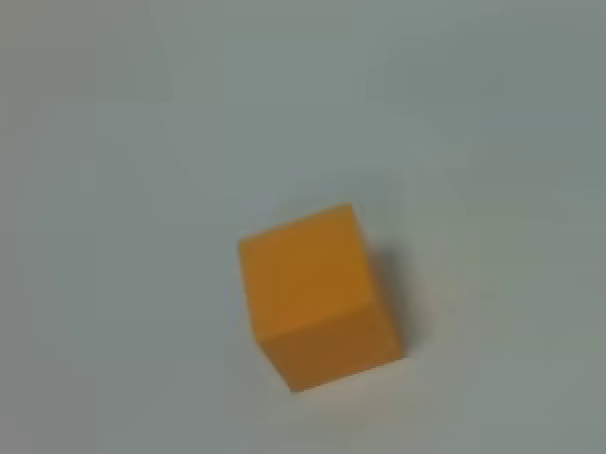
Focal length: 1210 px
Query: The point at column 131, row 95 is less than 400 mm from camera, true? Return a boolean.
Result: False
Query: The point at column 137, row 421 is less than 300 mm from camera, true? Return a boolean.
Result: False
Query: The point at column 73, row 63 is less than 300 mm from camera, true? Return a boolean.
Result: False
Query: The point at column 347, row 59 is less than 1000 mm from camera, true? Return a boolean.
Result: True
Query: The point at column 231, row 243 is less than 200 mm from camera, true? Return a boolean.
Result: False
